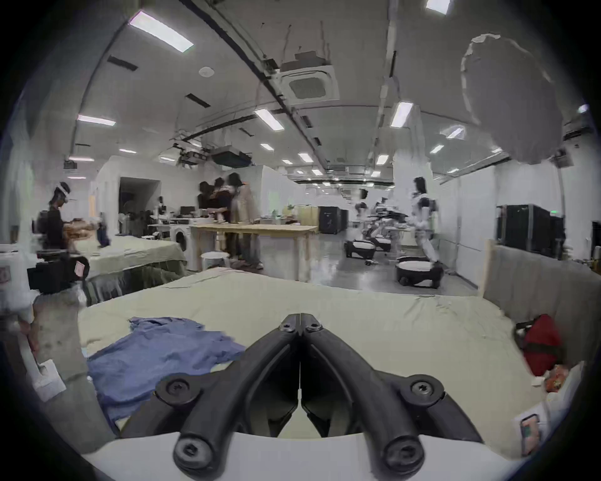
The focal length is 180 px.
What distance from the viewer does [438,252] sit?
3111mm

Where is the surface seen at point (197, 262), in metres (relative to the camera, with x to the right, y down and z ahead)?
(-1.623, 0.343, 2.493)

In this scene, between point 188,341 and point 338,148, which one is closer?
point 188,341

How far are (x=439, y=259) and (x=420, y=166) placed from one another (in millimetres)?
3366

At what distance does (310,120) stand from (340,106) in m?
1.57

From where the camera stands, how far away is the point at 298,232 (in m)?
1.97

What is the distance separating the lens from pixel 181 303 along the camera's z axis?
0.72 meters

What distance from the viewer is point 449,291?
1780 millimetres

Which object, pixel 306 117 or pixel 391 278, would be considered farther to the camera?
pixel 306 117

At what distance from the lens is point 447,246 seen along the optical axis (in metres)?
2.70

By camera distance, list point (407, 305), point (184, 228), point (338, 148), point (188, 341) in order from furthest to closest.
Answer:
point (338, 148)
point (184, 228)
point (407, 305)
point (188, 341)

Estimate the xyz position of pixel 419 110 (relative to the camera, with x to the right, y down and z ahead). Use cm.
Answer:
(413.2, -455.2, 414.7)

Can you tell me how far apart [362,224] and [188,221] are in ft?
10.85

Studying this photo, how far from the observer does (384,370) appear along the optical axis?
388 millimetres

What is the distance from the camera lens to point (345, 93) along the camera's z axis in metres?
4.28

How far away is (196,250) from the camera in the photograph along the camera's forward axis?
8.086 feet

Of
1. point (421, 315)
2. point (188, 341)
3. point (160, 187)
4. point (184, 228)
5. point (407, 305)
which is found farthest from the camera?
point (160, 187)

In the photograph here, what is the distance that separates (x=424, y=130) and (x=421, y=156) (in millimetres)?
1897

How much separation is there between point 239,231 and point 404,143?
5884 mm

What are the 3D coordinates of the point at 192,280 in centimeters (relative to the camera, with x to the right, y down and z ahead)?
(-71.7, 26.6, 102.8)

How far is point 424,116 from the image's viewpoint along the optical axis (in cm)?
438.4

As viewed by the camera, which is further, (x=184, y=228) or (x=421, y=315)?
(x=184, y=228)

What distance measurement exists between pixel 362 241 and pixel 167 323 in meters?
3.78
